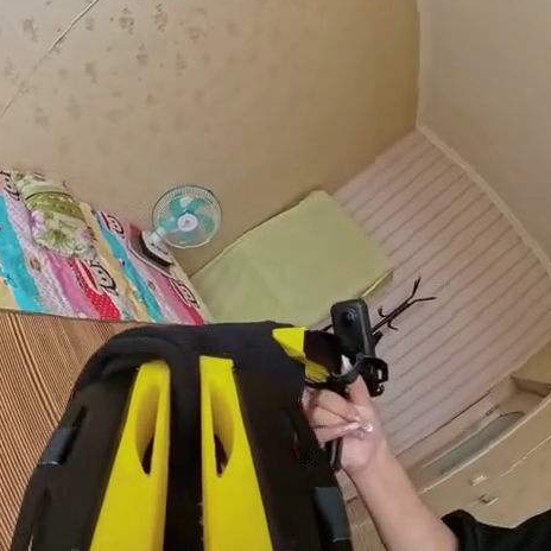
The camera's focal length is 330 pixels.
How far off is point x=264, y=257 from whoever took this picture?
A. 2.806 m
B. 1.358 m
A
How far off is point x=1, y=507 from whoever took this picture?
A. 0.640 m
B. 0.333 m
B
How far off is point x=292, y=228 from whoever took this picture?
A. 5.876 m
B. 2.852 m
B
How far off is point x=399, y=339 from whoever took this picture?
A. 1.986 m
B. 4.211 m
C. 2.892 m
C
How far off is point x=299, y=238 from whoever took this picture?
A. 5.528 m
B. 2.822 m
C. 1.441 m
B
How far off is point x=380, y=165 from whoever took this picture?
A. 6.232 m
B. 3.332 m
B
